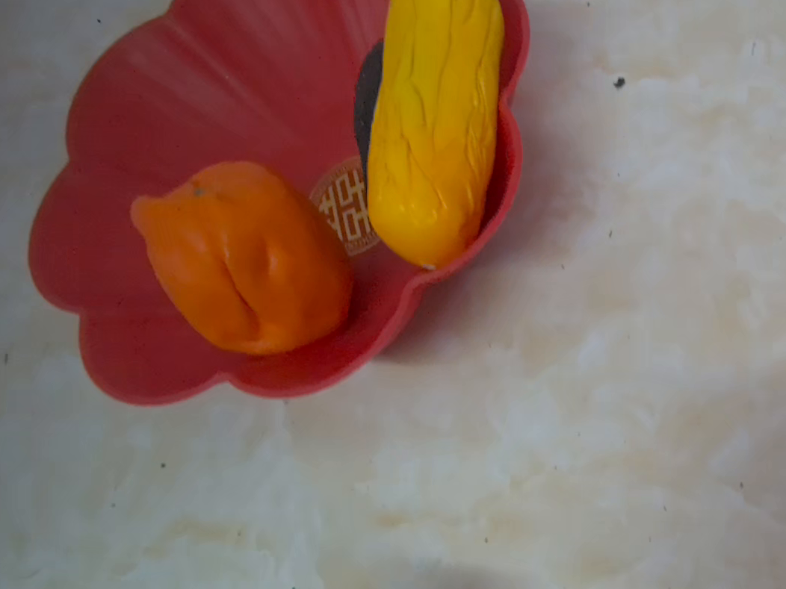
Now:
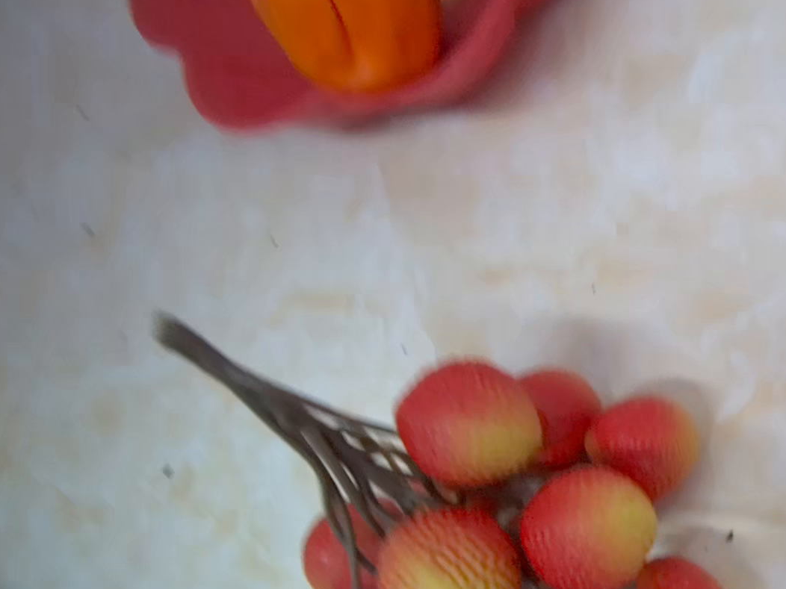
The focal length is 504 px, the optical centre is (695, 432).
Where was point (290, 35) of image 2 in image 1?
[197, 317]
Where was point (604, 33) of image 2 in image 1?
[507, 301]
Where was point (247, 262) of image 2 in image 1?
[132, 485]
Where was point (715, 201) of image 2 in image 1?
[599, 465]
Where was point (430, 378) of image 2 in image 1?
out of view
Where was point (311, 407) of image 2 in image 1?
out of view
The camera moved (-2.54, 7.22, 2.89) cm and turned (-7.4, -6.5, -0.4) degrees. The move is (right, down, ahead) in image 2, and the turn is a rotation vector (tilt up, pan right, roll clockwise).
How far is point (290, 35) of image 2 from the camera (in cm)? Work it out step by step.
Same point in image 1: (197, 317)
Lens distortion: small, but non-square pixels can throw off triangulation
Depth ≈ 20.0 cm
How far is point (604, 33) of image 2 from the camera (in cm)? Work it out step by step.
Same point in image 1: (507, 301)
Lens distortion: small, but non-square pixels can throw off triangulation
Depth ≈ 22.6 cm
